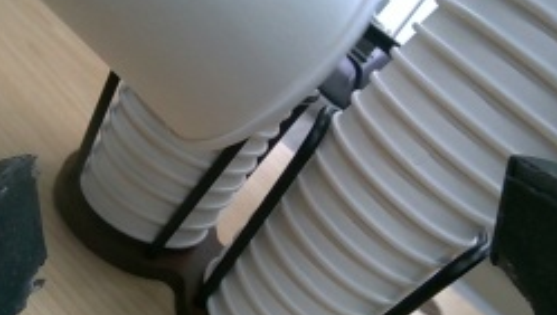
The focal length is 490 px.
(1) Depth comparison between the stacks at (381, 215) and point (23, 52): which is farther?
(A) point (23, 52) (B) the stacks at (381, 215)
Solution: (A) point (23, 52)
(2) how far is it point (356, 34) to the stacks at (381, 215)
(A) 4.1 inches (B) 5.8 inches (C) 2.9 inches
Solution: (A) 4.1 inches
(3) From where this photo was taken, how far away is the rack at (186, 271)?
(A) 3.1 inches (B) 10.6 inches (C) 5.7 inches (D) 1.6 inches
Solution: (B) 10.6 inches
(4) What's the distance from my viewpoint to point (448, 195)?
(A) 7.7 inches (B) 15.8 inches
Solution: (A) 7.7 inches
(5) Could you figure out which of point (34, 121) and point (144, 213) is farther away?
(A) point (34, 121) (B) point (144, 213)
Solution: (A) point (34, 121)
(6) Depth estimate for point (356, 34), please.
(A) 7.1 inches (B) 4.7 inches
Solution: (B) 4.7 inches
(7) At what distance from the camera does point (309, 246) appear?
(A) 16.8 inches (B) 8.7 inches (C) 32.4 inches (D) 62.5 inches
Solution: (B) 8.7 inches
